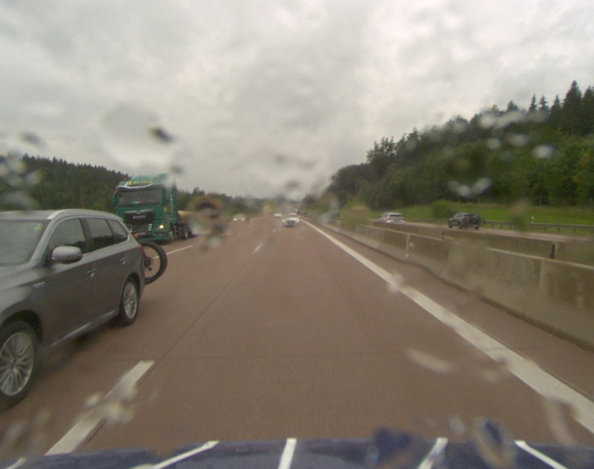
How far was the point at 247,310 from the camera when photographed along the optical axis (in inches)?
304

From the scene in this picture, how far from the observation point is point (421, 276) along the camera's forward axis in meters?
10.6

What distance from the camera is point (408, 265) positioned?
12.0m

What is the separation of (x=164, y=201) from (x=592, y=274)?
19.2m

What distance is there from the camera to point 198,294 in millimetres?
9317

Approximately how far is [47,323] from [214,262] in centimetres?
1103

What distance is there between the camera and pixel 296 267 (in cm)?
1296

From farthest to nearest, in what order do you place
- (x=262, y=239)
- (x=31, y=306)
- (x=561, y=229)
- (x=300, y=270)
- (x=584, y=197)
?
(x=584, y=197) > (x=561, y=229) > (x=262, y=239) > (x=300, y=270) > (x=31, y=306)

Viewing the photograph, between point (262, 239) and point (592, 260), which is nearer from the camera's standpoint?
point (592, 260)

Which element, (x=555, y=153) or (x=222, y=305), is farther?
(x=555, y=153)

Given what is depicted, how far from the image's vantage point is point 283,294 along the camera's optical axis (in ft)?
29.4

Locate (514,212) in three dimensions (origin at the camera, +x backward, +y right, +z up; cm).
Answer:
(-5806, 2805, 290)

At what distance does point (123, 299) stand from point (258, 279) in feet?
16.7

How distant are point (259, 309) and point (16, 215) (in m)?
46.5

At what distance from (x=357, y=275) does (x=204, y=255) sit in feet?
27.4

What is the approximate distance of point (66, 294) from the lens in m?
4.53

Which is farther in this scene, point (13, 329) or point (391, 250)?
point (391, 250)

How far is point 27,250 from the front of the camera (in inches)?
253

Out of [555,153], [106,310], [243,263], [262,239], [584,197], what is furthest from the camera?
[555,153]

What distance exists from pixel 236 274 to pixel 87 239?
682 centimetres

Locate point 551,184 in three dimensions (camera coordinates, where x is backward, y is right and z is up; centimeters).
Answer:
(-5795, 3287, 653)

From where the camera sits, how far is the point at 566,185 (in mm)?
58634

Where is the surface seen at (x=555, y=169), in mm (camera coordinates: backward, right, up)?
(-58654, 33808, 8650)
